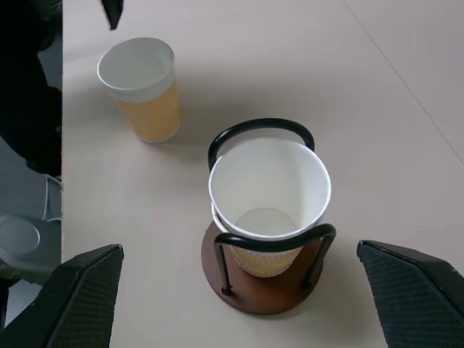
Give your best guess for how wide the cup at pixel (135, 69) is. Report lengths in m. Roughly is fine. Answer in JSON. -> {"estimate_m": 0.07}
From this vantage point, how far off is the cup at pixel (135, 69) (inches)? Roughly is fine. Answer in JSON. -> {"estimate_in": 14}
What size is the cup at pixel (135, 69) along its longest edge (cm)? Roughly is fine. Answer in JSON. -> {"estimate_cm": 10}
